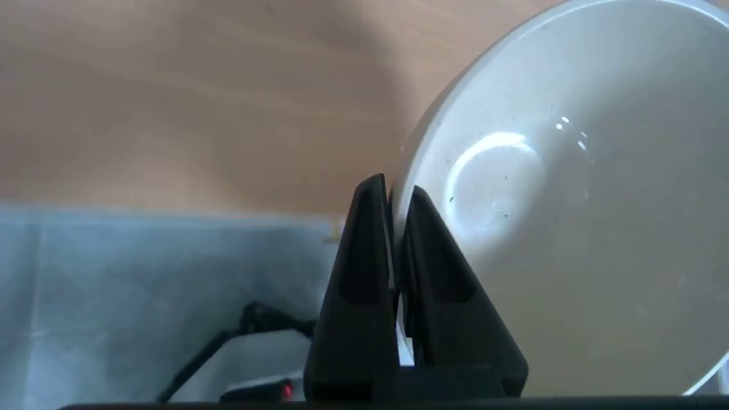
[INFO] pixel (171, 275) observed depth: 845 millimetres
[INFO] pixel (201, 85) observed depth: 172 millimetres
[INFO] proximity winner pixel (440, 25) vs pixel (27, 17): pixel (27, 17)
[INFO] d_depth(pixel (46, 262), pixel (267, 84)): 550 millimetres
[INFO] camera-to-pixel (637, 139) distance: 143 millimetres
